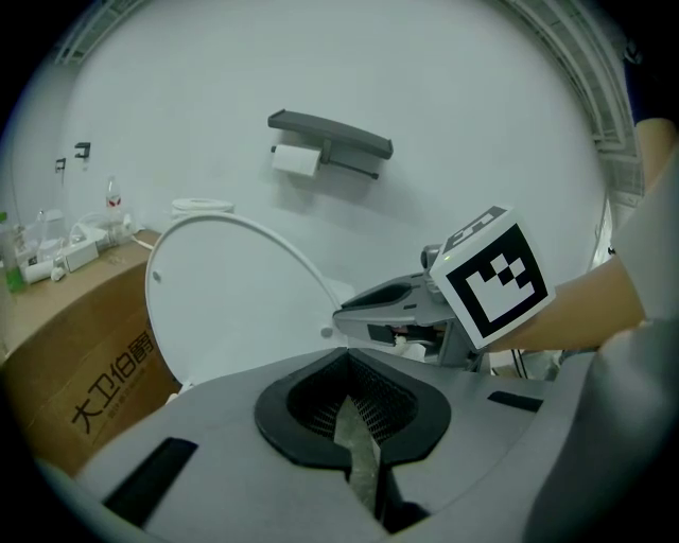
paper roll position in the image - column 296, row 160
